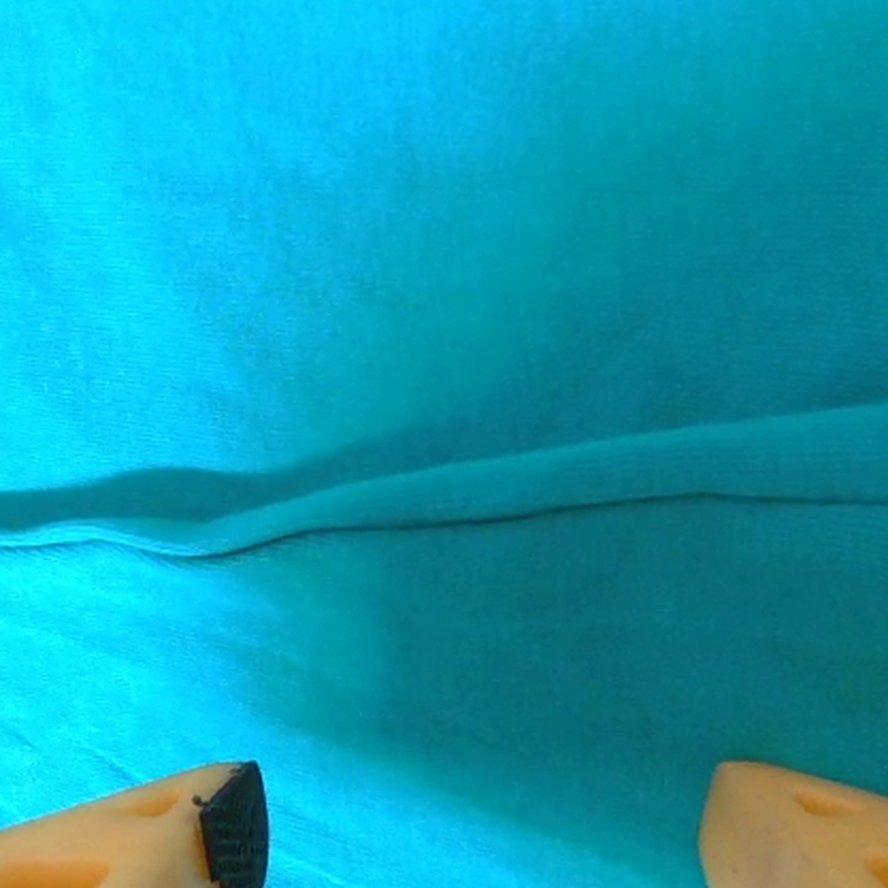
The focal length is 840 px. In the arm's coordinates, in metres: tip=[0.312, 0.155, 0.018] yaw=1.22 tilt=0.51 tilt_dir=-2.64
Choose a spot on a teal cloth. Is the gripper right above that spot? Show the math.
Teal cloth: at (490, 403)
Spot straight below the gripper: (516, 771)
Offset right in the image ≈ -0.003 m
Offset up in the image ≈ 0.045 m
Image right, in the arm's axes = (cos(yaw), sin(yaw)) = (cos(1.22), sin(1.22)) = (0.344, 0.939)
Image up, in the arm's axes = (-sin(yaw), cos(yaw)) = (-0.939, 0.344)
Move = offset right × image right + offset up × image up = -0.003 × (0.344, 0.939) + 0.045 × (-0.939, 0.344) = (-0.043, 0.013) m
Target = tip + move = (0.312, 0.155) + (-0.043, 0.013) = (0.269, 0.168) m
Distance to move = √((-0.043)² + 0.013²) = 0.045 m
Lined up (within 0.02 m)? 0.045 ≥ 0.02, so no
